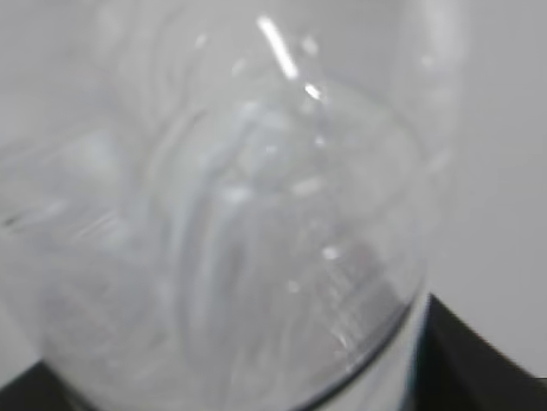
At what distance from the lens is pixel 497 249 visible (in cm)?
31.8

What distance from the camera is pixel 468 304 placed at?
320mm

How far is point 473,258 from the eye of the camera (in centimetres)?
32.1

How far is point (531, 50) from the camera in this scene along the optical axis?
0.317 meters

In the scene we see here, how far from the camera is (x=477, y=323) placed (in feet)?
1.047

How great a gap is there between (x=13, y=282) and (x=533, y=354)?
257mm

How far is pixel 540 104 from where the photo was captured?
0.314m

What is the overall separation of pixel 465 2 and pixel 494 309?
0.168m

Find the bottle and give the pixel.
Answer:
(200, 237)

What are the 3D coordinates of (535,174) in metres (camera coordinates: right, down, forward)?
(0.141, -0.017, 0.314)

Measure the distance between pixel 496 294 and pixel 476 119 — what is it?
0.316 feet

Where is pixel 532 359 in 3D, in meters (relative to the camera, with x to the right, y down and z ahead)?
(0.136, 0.080, 0.311)

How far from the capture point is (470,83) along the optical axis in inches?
12.57

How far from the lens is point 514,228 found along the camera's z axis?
31.6 centimetres
